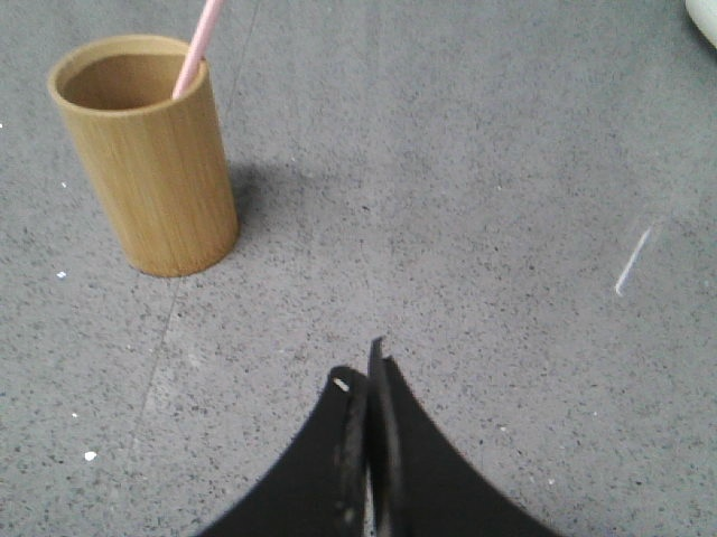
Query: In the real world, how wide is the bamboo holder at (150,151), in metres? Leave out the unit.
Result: 0.078
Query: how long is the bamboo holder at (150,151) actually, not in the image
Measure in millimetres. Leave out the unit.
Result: 148
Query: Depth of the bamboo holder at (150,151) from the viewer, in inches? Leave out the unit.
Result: 11.5
